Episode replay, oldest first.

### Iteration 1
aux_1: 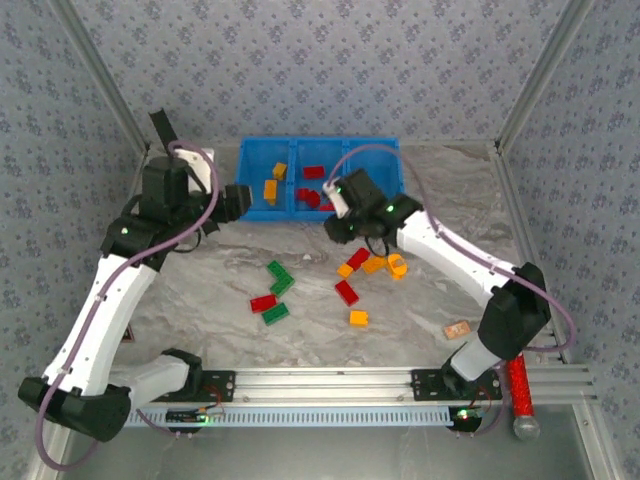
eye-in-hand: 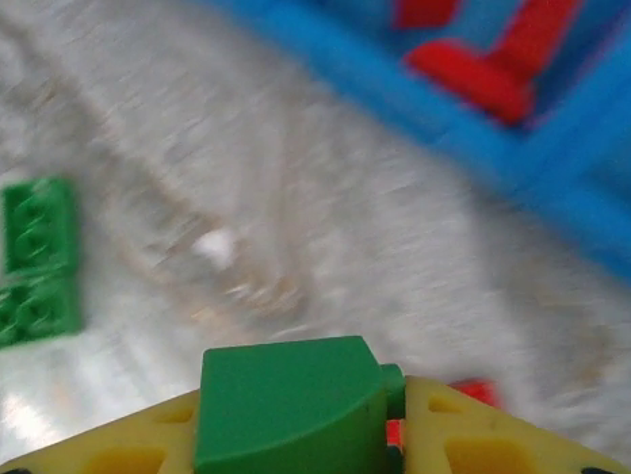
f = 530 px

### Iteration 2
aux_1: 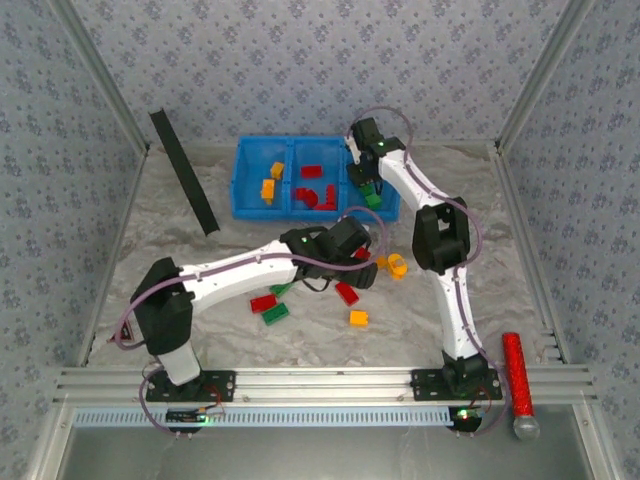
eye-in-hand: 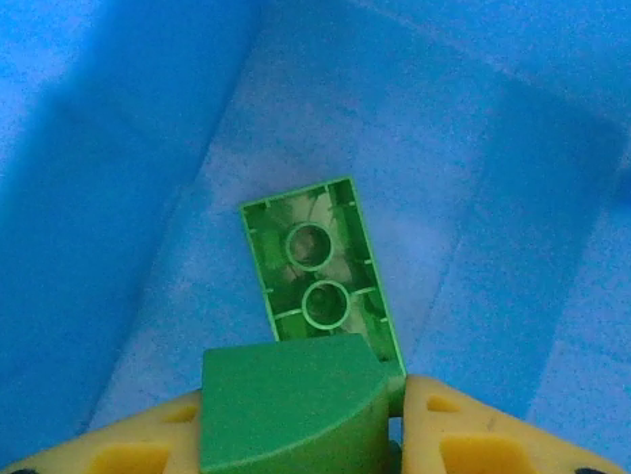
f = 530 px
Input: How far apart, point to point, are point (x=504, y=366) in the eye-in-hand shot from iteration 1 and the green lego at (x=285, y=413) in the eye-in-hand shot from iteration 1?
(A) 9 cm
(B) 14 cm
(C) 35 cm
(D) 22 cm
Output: D
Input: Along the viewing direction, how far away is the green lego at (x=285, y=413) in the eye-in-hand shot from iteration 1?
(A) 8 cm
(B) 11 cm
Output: A
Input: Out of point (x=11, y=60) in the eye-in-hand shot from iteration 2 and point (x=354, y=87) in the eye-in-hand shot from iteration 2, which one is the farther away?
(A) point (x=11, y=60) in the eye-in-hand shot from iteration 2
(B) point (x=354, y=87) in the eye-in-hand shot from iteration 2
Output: B
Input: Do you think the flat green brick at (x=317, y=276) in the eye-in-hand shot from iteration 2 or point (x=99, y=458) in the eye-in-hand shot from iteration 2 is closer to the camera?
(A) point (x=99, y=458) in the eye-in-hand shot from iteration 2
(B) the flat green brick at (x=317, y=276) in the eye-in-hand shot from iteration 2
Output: A
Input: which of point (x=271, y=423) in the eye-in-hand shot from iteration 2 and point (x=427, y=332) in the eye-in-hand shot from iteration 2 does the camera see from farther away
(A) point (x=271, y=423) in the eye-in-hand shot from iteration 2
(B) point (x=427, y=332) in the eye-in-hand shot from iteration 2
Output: B
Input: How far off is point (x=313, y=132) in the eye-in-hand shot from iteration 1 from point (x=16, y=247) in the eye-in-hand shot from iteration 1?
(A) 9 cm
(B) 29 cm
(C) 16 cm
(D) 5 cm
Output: C
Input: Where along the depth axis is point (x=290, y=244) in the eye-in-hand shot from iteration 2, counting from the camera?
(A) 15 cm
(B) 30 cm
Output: A
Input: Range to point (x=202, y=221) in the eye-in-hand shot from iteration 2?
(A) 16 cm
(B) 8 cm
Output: A
